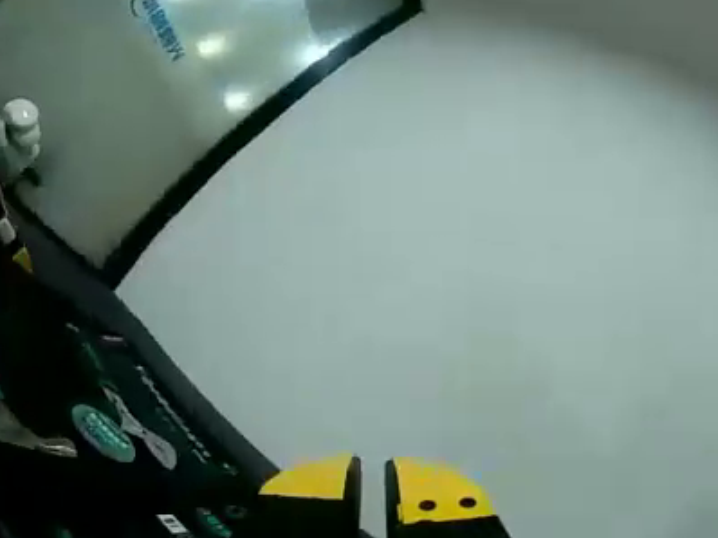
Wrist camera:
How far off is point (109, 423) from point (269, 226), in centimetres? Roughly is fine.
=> roughly 69 centimetres
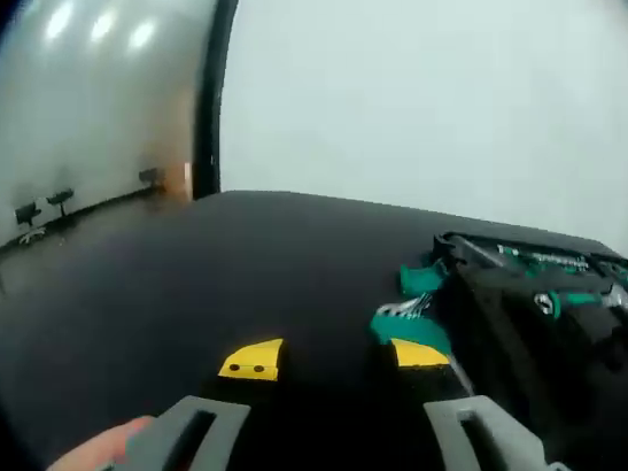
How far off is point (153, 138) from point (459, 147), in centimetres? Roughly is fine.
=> roughly 67 centimetres
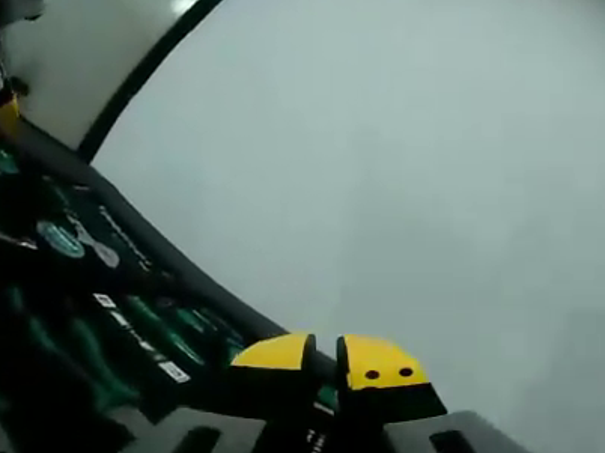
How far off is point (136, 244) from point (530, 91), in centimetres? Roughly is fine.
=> roughly 89 centimetres
